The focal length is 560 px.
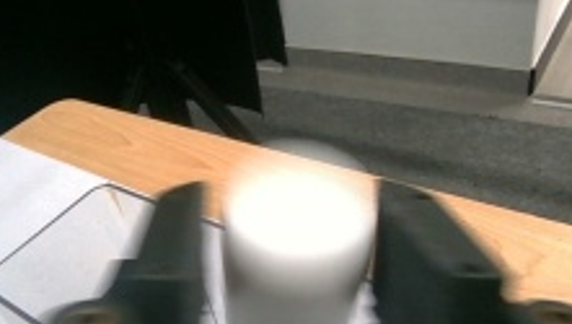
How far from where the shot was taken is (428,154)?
1432 mm

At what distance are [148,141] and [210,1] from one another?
856 millimetres

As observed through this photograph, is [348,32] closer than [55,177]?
No

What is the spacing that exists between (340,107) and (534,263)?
53.81 inches

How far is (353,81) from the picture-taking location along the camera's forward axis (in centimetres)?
177.9

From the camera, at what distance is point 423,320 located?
0.256 feet

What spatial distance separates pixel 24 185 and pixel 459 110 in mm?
1335

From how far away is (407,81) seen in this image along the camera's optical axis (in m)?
1.728

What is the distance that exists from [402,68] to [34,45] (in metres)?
1.067

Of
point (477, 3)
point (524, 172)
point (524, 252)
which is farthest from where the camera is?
point (477, 3)

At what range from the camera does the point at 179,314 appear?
7.2cm

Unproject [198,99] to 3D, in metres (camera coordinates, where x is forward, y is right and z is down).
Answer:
(1.366, -0.216, -0.150)

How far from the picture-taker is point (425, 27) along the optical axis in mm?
1637

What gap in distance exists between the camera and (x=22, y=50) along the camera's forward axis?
1.032 metres

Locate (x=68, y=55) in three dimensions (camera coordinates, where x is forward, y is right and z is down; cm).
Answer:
(113.2, -44.6, -21.7)

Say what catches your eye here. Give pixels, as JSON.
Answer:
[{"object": "white-capped green-and-white tube", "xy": [291, 314]}]

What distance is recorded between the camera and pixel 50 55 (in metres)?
1.092

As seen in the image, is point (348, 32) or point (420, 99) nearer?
point (420, 99)
